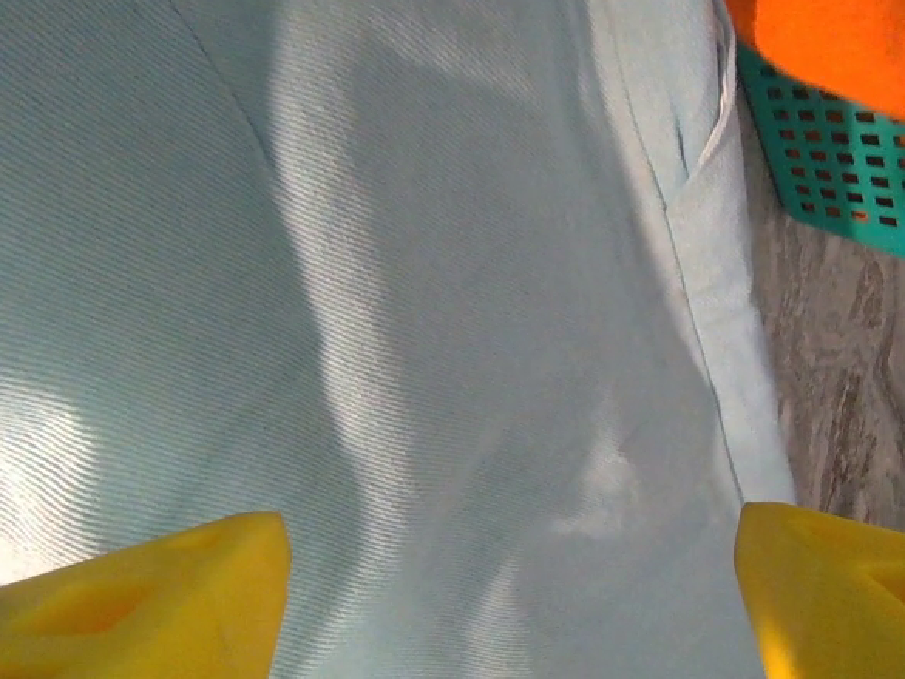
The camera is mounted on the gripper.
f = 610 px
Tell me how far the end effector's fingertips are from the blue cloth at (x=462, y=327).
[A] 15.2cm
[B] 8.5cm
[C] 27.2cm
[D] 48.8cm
B

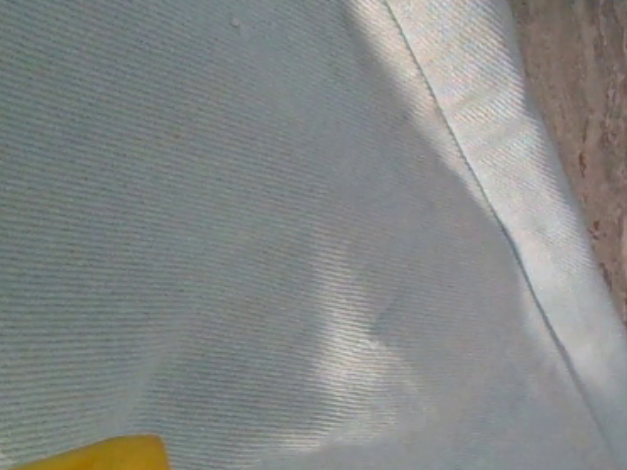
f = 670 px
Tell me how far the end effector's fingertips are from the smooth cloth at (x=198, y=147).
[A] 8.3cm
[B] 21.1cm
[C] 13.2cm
A

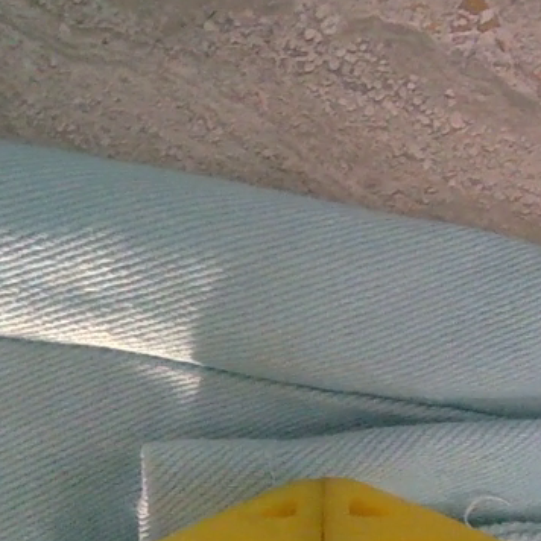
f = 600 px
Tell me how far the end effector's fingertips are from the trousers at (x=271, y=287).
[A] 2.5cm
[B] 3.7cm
B

